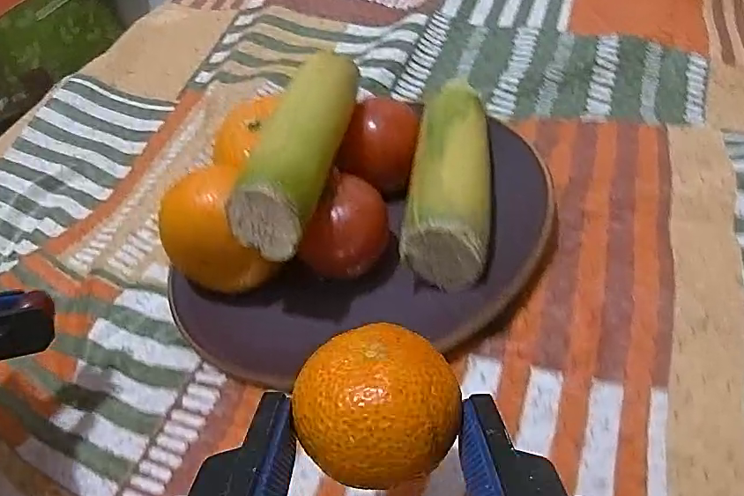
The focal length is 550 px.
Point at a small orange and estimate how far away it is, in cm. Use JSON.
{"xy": [375, 401], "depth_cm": 10.6}
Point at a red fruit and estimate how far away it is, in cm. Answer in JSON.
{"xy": [345, 233], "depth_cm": 22.6}
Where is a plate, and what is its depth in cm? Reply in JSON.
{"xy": [257, 336], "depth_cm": 23.3}
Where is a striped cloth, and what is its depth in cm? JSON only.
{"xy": [742, 341], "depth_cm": 17.9}
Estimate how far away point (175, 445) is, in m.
0.198
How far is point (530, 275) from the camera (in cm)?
20.7
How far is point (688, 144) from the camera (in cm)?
25.7
